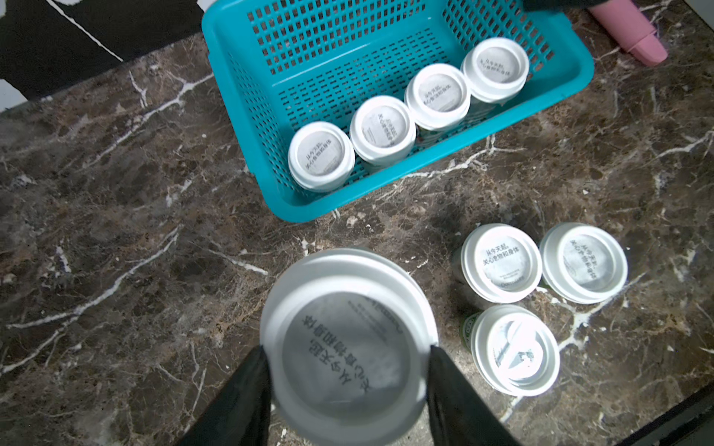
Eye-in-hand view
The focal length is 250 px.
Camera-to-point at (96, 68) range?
Approximately 15.4 inches.
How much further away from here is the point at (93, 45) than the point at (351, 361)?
It's 11.5 inches deeper.
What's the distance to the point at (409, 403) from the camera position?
Estimated at 3.4 inches.
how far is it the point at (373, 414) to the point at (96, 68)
That's roughly 22.9 inches.
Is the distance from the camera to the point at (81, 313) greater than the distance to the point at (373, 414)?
yes
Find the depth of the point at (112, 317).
Maybe 12.1 inches.
